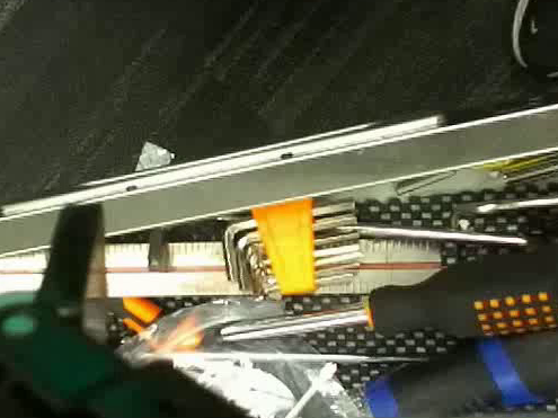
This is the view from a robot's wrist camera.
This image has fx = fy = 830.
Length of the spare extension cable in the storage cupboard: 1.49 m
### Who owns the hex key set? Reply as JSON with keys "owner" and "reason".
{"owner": null, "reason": "can't tell who owns it from the photo"}

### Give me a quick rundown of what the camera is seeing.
It's a close view of assorted hand tools, including screwdrivers and a set of hex keys, lying on a dark checkered surface next to a long grey metal edge. There's also a ruler-like strip and some clear plastic among them. A dark textured surface fills the top of the view, and a blurry green and black part sits close to the camera at lower left.

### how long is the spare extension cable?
1.49 m

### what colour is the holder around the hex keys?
Orange

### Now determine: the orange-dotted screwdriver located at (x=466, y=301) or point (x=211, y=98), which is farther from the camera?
point (x=211, y=98)

